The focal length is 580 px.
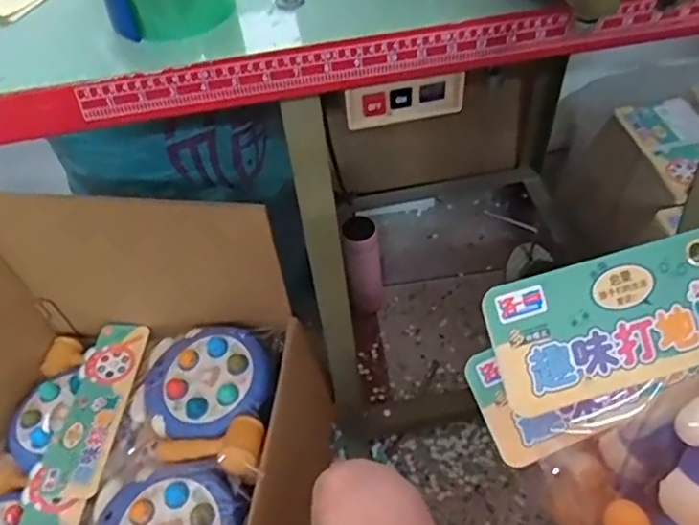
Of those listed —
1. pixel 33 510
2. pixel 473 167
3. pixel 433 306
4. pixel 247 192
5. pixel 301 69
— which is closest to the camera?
pixel 301 69

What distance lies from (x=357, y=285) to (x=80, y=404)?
508 millimetres

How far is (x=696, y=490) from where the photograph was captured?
0.982 feet

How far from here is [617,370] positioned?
29.7cm

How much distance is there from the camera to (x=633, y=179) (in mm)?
1018

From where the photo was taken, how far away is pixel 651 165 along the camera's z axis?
0.979 meters

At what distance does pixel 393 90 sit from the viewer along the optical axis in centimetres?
52.1

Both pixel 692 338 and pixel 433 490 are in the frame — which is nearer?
pixel 692 338

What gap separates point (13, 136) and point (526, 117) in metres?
0.935

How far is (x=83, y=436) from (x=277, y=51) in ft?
1.713

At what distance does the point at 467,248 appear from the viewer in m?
1.251

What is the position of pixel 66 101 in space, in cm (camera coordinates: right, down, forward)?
(-22.5, -12.8, 46.2)

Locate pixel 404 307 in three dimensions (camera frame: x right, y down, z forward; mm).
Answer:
(109, 88, 1145)

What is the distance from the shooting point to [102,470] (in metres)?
0.682

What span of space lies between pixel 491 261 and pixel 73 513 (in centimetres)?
87.0

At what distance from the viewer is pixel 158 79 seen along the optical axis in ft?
1.520

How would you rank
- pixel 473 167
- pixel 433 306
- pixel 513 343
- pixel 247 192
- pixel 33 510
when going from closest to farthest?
pixel 513 343 → pixel 33 510 → pixel 247 192 → pixel 433 306 → pixel 473 167

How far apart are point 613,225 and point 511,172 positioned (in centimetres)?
26.4

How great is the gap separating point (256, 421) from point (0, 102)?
15.90 inches

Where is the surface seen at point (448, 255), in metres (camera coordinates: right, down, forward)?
(0.214, -0.016, 1.255)

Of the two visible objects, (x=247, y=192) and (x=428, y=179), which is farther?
(x=428, y=179)

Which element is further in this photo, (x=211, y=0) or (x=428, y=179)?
(x=428, y=179)

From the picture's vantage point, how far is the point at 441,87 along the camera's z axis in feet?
1.732
